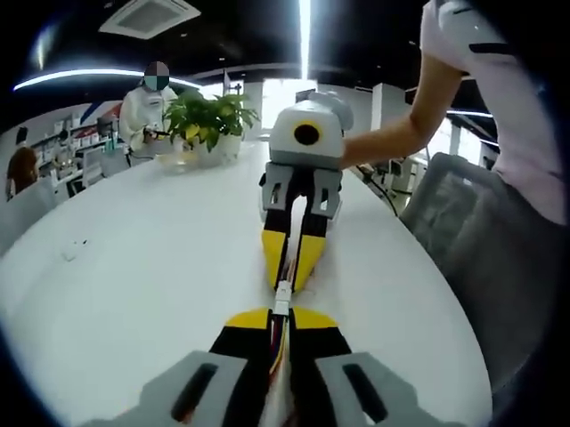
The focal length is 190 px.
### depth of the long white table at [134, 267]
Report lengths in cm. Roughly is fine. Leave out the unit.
18

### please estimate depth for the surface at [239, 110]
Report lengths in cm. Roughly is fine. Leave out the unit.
59

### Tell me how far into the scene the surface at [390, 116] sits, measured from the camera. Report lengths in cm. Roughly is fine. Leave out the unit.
376

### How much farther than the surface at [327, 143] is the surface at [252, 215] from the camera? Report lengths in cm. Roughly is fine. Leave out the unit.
15

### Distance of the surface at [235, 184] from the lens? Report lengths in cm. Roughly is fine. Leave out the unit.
47

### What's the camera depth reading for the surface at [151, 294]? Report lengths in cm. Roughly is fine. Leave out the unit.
15

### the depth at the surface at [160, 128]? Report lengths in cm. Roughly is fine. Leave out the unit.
102

